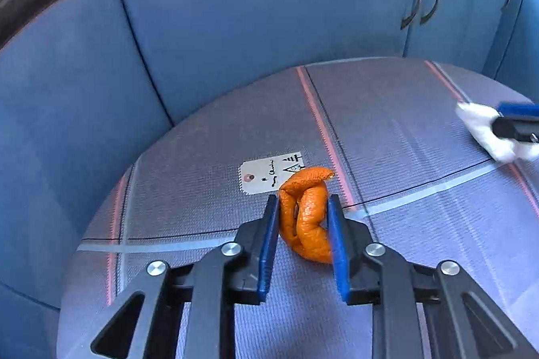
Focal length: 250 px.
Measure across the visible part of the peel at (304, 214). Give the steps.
Actual size: about 4.7 cm
Opposite edges: (304, 258), (306, 167)
Size in pixels = sqrt((306 - 304)^2 + (258 - 167)^2) = 91 px
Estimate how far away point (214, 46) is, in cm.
17.8
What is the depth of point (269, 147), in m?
0.17
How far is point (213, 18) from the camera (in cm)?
16.2
